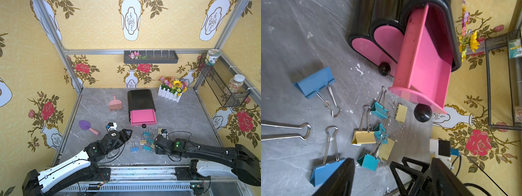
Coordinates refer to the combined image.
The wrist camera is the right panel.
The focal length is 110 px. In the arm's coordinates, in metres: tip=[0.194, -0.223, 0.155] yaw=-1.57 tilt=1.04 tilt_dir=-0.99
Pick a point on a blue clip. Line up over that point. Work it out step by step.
Blue clip: pixel (327, 170)
Going straight down, the gripper lands at: (313, 135)
Offset right in the picture ≈ 0.014 m
Offset up in the picture ≈ -0.052 m
Picture right, in the arm's axes = (cos(yaw), sin(yaw)) = (cos(-1.57), sin(-1.57)) = (0.001, -1.000)
Picture up, in the arm's axes = (-sin(yaw), cos(yaw)) = (1.000, 0.001)
Move = offset right × picture right + offset up × picture up = 0.014 × (0.001, -1.000) + (-0.052) × (1.000, 0.001) = (-0.052, -0.014) m
Goal = tip + move = (0.194, -0.223) + (-0.052, -0.014) = (0.142, -0.237) m
Distance to move = √((-0.052)² + (-0.014)²) = 0.054 m
Lined up to begin with (within 0.02 m)? 0.054 ≥ 0.02, so no
